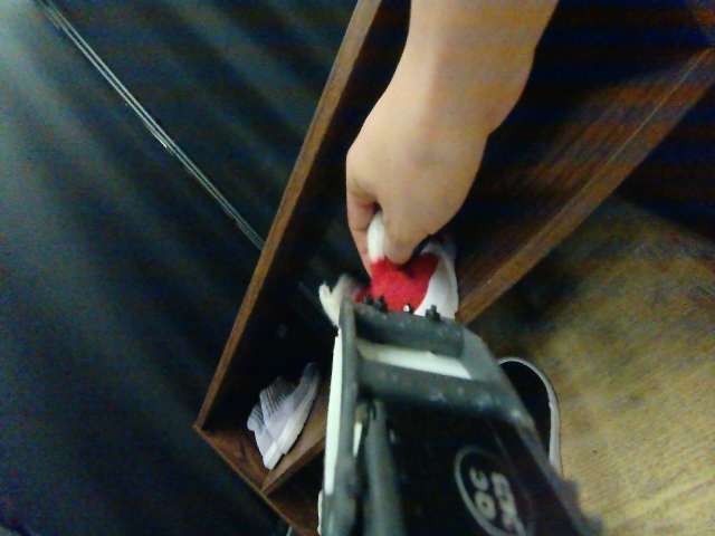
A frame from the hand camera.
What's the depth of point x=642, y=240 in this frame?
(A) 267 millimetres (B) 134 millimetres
(A)

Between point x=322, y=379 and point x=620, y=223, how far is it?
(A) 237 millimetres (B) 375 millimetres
(B)

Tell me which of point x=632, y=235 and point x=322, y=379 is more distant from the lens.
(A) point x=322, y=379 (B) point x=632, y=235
(A)

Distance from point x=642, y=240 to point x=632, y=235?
12 millimetres.

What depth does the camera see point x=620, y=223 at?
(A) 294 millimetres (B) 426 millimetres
(A)

